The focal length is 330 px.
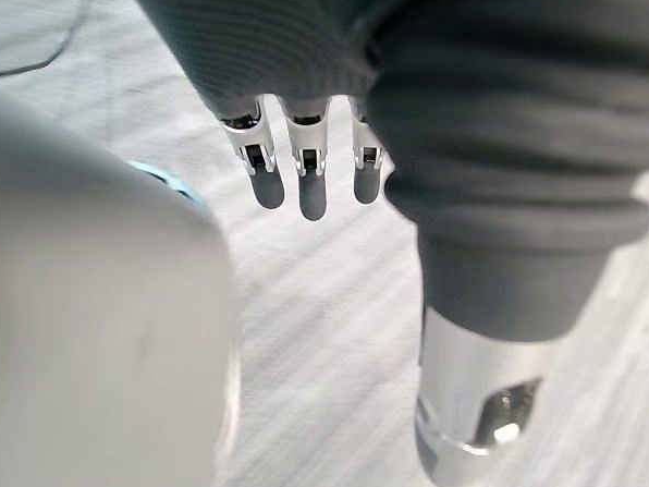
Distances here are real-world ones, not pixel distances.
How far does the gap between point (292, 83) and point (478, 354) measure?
113 millimetres

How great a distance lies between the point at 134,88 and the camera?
0.559 m

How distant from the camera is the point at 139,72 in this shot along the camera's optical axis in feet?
1.864

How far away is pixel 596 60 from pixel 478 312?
0.274ft

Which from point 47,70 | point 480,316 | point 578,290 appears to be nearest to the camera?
point 578,290

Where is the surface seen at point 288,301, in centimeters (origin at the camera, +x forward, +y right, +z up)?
(60.4, -6.8, -10.7)

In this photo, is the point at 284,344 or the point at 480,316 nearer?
the point at 480,316

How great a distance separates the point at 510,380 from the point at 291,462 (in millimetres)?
533

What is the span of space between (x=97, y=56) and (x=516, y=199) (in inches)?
27.40

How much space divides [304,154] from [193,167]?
49.2 cm

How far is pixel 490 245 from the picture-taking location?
0.196 ft

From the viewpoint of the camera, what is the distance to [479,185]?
0.054 m

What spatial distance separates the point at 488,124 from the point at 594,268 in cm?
4.6

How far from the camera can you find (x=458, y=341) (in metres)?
0.123

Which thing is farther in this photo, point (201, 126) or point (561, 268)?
point (201, 126)

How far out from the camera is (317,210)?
224 millimetres

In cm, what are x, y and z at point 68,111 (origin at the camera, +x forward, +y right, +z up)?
(50.9, -38.9, 19.9)

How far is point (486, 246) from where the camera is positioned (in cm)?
6.1

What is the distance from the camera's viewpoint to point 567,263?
6.2 centimetres

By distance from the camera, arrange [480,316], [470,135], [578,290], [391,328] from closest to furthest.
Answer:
[470,135] < [578,290] < [480,316] < [391,328]

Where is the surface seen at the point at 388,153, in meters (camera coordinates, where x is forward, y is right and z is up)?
(0.064, 0.012, 0.017)

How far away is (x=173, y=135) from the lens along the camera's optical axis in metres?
0.572

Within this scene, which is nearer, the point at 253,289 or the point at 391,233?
the point at 253,289
